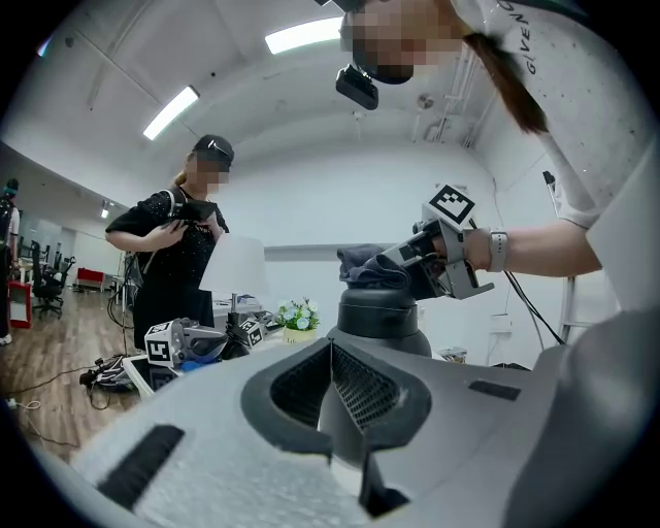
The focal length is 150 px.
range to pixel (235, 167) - 2.44 m
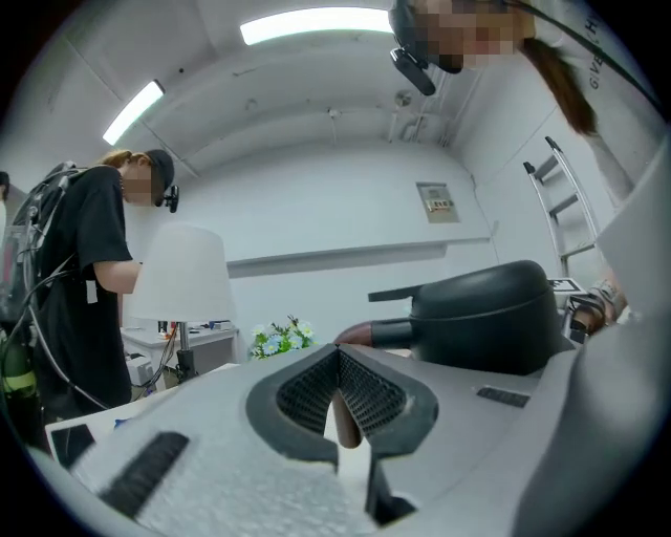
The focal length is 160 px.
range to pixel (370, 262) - 1.68 m
